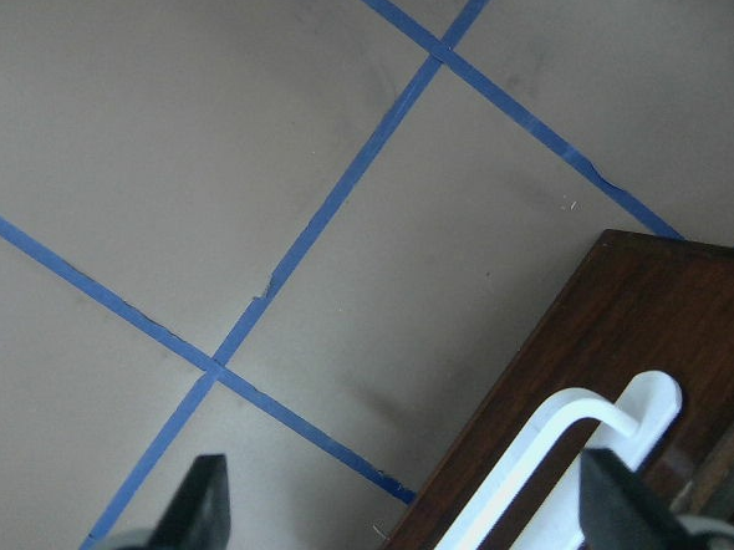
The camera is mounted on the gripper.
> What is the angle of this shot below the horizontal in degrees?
79 degrees
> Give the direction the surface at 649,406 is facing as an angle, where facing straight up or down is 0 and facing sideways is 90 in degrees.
89 degrees
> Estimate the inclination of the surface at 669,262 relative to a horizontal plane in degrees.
82 degrees
